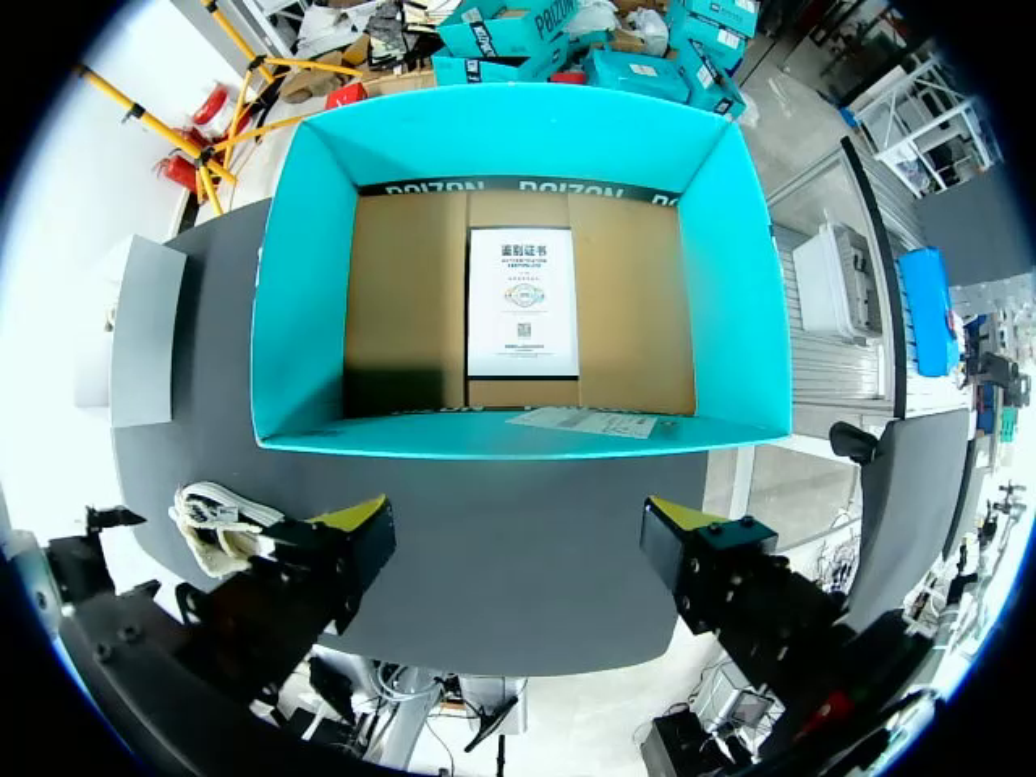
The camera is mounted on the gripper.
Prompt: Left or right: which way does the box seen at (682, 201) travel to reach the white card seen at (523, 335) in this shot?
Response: Left.

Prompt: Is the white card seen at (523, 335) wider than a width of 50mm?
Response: Yes.

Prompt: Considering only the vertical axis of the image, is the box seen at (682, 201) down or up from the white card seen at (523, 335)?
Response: Up.

